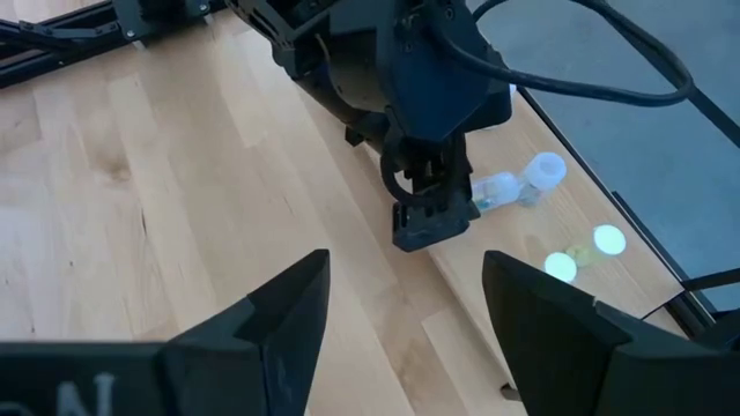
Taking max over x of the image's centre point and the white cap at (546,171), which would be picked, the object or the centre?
The object.
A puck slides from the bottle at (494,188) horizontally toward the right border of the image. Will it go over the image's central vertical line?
No.
